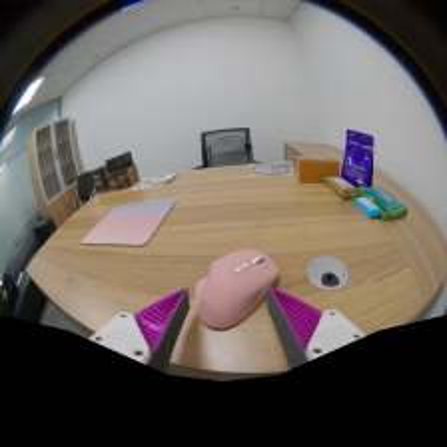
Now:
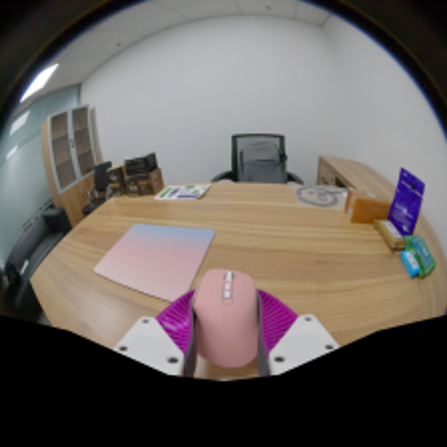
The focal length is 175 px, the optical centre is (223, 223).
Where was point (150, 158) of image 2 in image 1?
[127, 156]
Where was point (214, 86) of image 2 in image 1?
[183, 90]
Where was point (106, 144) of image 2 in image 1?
[87, 154]
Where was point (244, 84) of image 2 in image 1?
[211, 85]
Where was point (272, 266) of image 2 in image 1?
[218, 214]
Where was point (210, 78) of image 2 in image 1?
[179, 83]
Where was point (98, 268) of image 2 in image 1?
[85, 239]
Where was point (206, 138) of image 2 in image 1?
[179, 139]
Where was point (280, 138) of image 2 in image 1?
[246, 131]
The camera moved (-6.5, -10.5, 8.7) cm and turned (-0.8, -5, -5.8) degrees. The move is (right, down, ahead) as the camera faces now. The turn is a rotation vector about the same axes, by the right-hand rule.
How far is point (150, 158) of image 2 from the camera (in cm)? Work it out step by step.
Same point in image 1: (127, 156)
Lens distortion: too large to triangulate
Depth by eye ≈ 63.0 cm
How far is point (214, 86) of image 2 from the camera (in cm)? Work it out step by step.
Same point in image 1: (183, 90)
Lens distortion: too large to triangulate
Depth by eye ≈ 131.6 cm
